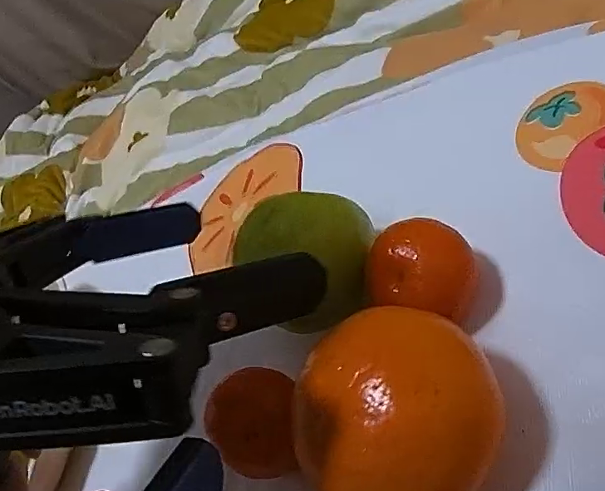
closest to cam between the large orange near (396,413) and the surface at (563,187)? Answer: The large orange near (396,413)
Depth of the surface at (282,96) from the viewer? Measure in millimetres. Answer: 720 millimetres
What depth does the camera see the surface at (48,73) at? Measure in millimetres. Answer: 1517 millimetres
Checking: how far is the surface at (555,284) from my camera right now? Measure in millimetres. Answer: 149 millimetres
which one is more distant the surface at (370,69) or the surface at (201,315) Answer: The surface at (370,69)
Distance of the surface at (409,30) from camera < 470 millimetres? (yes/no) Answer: No
